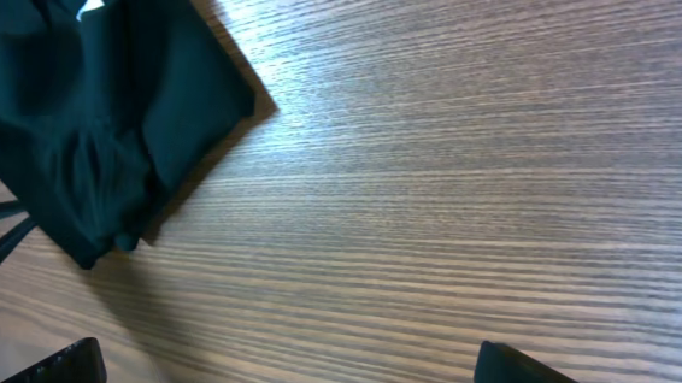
lateral move to align with the garment at x=107, y=94: 12.9cm left
the garment at x=107, y=94 vertical alignment error from the gripper's centerline, hand camera: 3.7cm up
